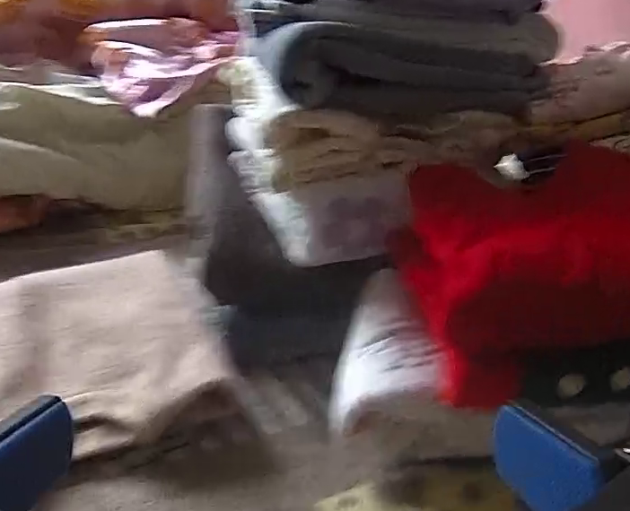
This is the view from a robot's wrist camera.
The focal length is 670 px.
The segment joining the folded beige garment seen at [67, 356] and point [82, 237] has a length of 29 cm.
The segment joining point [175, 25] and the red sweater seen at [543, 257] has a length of 73 cm.
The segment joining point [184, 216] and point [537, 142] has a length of 45 cm.
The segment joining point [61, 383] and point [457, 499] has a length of 31 cm.
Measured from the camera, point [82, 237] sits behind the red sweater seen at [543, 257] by 41 cm.
